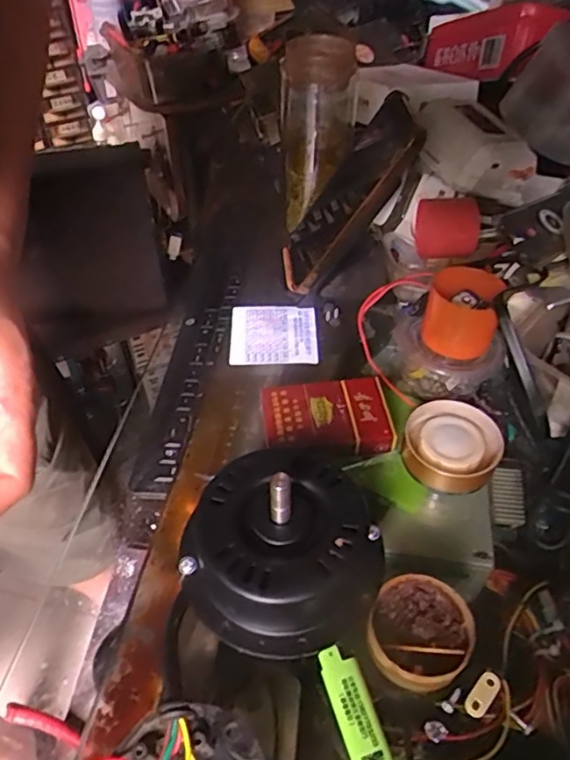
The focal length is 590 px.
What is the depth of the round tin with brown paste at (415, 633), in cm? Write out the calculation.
Endpoints: (421, 574), (421, 694)
Real size ≈ 6.5 cm
Size in pixels = 694 - 574 = 120 px
Distance = focal length × real size / size in pixels = 590 × 6.5 / 120 = 32.0 cm
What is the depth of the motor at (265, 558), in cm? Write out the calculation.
Endpoints: (281, 446), (281, 660)
Real size ≈ 10.8 cm
Size in pixels = 660 - 446 = 214 px
Distance = focal length × real size / size in pixels = 590 × 10.8 / 214 = 29.8 cm
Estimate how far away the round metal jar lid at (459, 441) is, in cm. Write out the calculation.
Endpoints: (401, 449), (504, 449)
Real size ≈ 6.9 cm
Size in pixels = 504 - 401 = 103 px
Distance = focal length × real size / size in pixels = 590 × 6.9 / 103 = 39.5 cm
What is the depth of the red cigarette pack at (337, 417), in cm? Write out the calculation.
Endpoints: (264, 426), (391, 415)
Real size ≈ 8.9 cm
Size in pixels = √((391 - 264)² + (426 - 415)²) = 127 px
Distance = focal length × real size / size in pixels = 590 × 8.9 / 127 = 41.3 cm
